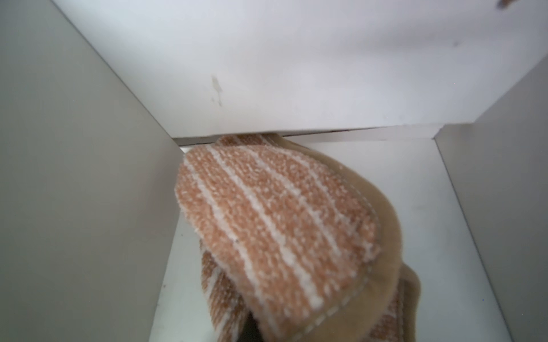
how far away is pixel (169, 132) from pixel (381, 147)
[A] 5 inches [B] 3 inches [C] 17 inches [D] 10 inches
A
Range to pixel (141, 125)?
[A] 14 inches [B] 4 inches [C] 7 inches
B
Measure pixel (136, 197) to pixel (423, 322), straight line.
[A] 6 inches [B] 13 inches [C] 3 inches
A
